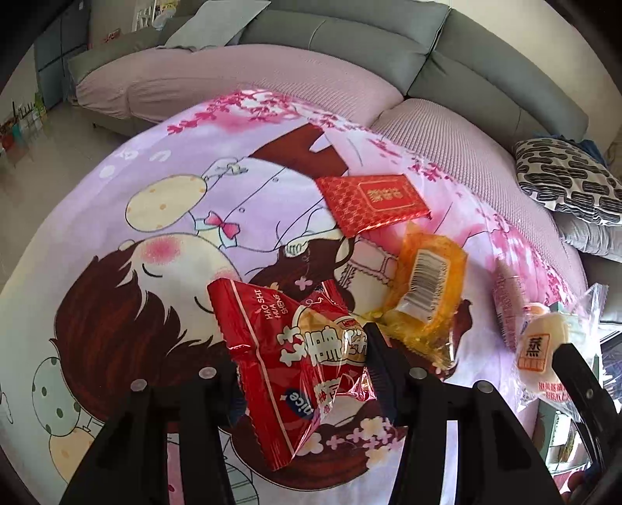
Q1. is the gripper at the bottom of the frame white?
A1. no, it's black

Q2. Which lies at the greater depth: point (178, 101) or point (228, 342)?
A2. Point (178, 101)

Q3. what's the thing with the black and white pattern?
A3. a cushion

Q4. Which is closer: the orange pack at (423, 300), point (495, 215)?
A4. The orange pack at (423, 300)

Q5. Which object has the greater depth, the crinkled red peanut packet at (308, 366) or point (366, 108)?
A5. Point (366, 108)

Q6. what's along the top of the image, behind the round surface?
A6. It's a sofa with grey back cushions and pink ribbed covers.

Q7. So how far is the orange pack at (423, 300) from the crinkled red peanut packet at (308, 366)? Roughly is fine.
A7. 9 centimetres

